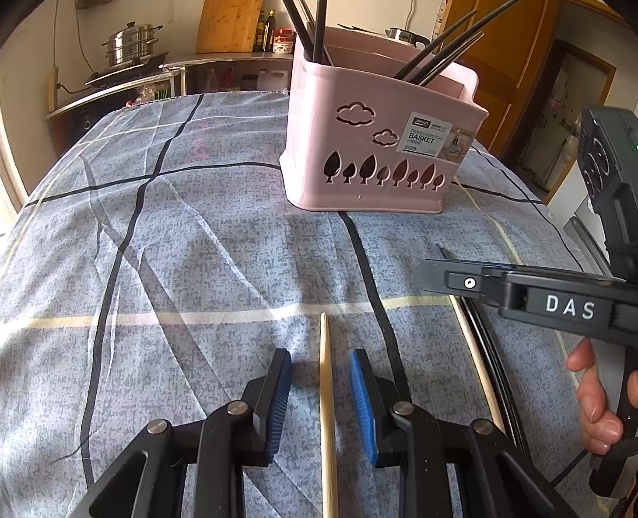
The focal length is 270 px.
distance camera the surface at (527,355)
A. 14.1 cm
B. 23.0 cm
A
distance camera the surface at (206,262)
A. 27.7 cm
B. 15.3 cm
B
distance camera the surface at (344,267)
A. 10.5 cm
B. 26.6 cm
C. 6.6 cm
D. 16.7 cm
D
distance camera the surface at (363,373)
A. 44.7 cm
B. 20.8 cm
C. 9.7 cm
C
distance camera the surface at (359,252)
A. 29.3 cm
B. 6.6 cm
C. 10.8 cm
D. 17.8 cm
D
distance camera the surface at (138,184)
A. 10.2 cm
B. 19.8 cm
B
